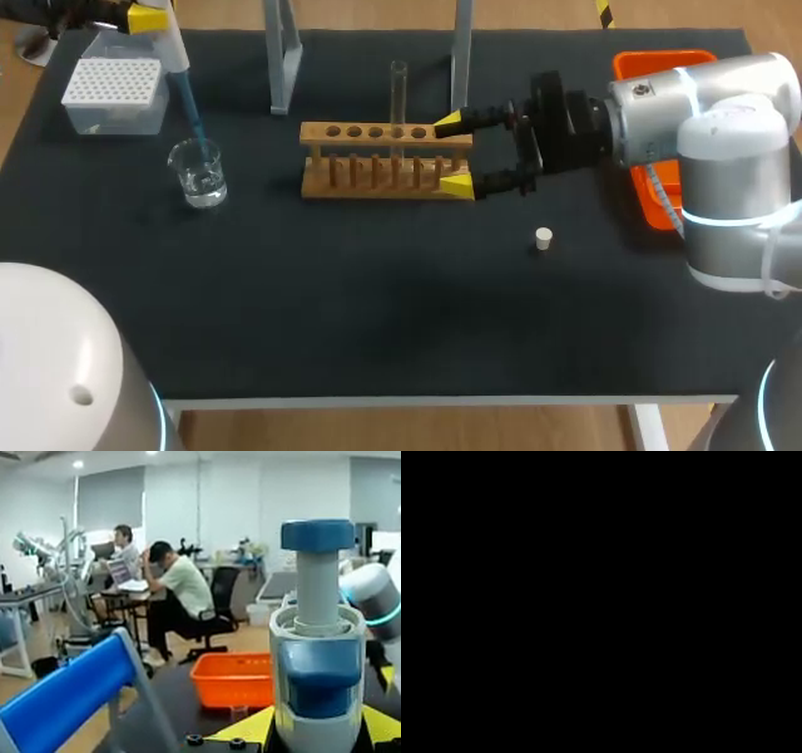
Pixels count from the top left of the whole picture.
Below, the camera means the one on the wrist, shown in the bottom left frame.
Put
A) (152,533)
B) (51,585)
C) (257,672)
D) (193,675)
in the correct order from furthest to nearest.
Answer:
(152,533), (51,585), (257,672), (193,675)

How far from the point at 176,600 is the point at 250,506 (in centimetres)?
314.9

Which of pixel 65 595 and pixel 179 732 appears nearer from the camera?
pixel 179 732

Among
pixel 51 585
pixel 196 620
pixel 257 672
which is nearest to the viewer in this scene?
pixel 257 672

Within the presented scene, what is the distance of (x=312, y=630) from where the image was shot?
0.082 m

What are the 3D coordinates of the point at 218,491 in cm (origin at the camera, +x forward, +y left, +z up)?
(541.2, -23.3, 188.2)

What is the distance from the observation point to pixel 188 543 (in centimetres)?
578.4

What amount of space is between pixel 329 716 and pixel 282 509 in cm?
553.4

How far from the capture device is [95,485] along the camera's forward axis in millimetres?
6078

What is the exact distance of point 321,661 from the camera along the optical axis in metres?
0.075

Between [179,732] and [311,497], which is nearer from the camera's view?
[179,732]

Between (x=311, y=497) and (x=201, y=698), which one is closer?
(x=201, y=698)

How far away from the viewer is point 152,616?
111.03 inches

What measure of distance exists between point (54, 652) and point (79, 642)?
0.639 m

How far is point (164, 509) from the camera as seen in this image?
5781mm

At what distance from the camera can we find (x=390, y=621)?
58.6 centimetres

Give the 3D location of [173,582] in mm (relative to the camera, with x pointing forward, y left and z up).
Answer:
(2689, 225, 159)

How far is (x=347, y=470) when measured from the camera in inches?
189.88

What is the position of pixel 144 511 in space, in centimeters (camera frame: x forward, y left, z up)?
(588.5, 111.4, 162.4)

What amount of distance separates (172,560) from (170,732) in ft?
7.664

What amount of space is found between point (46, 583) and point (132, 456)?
275.7 centimetres

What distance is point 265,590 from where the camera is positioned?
2293 millimetres

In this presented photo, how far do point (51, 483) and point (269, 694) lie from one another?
645.8 centimetres
